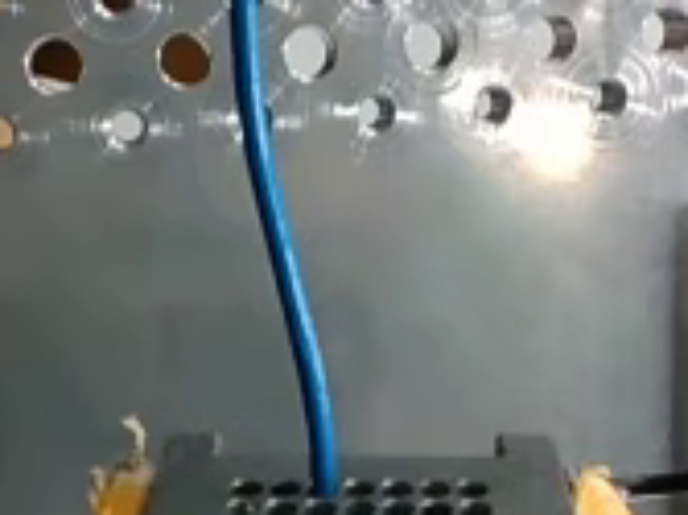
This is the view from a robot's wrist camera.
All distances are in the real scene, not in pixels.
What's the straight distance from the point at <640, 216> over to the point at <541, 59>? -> around 3.2 cm
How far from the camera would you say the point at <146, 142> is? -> around 19.8 cm
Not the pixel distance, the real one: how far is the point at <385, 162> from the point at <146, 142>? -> around 3.9 cm
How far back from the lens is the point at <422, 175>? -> around 20.7 cm
